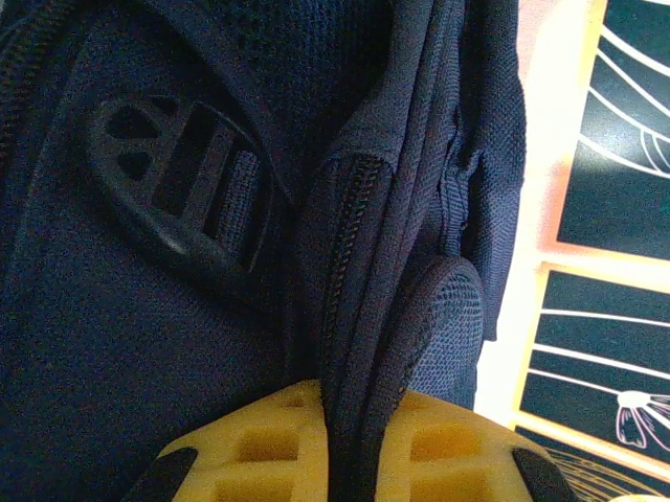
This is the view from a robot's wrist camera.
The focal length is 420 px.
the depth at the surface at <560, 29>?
The surface at <560, 29> sits about 0.374 m away.
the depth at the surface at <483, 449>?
The surface at <483, 449> sits about 0.065 m away.
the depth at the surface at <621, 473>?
The surface at <621, 473> sits about 0.659 m away.
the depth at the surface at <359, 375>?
The surface at <359, 375> sits about 0.075 m away.
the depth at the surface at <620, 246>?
The surface at <620, 246> sits about 0.459 m away.
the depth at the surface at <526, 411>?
The surface at <526, 411> sits about 0.689 m away.
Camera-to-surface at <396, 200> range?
I'd say 0.079 m.
